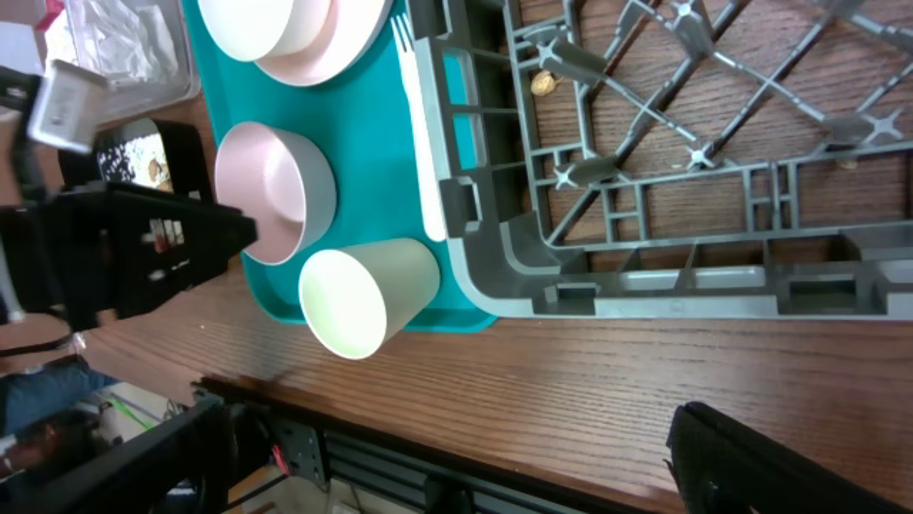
[INFO] fingertips to the small white cup at (368,284) along approach axis: 18 centimetres
[INFO] lateral gap to the small white cup at (368,284): Left 5 centimetres
